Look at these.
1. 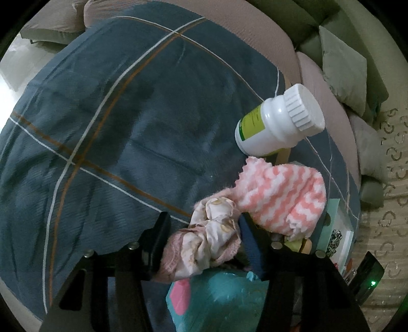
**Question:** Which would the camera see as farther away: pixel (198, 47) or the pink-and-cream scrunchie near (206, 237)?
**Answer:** Pixel (198, 47)

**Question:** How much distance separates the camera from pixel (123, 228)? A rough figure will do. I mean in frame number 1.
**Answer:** About 12 cm

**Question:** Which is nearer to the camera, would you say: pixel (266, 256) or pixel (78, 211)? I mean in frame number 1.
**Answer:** Pixel (266, 256)

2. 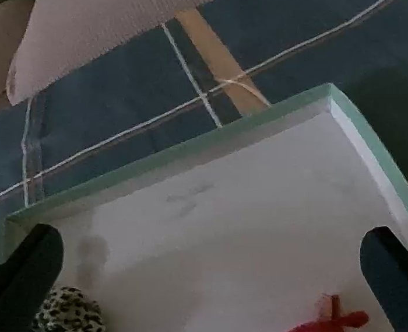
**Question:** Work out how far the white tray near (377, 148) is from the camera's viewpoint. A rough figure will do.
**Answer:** About 21 cm

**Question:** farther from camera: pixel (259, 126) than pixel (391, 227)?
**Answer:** Yes

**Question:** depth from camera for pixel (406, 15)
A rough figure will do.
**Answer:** About 28 cm

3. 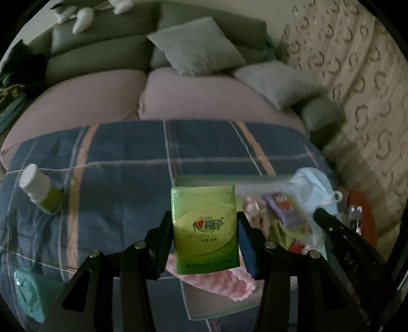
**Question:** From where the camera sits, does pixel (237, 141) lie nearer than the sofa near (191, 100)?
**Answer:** Yes

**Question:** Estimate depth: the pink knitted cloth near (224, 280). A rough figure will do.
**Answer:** About 18 cm

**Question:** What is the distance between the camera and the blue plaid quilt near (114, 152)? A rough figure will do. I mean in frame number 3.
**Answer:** About 30 cm

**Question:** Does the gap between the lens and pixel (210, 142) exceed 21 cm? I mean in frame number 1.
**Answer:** No

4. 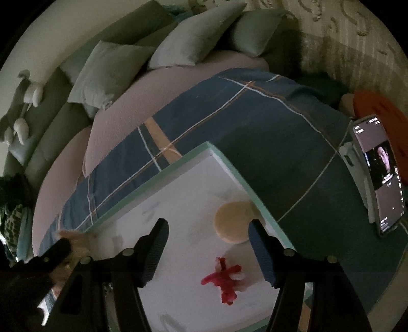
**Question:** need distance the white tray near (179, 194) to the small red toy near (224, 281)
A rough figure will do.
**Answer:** About 14 cm

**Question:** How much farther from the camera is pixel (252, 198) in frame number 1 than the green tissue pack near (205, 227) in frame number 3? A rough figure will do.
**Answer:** 5 cm

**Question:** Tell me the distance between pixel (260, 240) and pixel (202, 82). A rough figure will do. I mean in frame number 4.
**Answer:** About 41 cm

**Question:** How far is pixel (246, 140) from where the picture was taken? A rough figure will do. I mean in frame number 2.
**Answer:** About 28 cm

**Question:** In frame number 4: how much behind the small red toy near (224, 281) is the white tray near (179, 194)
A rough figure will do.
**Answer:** About 9 cm

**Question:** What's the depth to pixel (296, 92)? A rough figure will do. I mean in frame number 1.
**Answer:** About 10 cm

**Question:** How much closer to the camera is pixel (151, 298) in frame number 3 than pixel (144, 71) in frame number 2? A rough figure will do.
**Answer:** 21 cm

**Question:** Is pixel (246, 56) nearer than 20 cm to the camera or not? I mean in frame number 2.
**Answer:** No

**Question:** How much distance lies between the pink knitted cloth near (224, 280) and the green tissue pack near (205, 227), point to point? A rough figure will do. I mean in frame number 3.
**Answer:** About 13 cm

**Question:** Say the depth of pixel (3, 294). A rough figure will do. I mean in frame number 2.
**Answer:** About 7 cm

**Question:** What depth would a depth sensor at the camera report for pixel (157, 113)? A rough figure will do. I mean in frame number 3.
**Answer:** About 44 cm

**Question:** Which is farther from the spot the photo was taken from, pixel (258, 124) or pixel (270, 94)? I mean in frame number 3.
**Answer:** Pixel (270, 94)

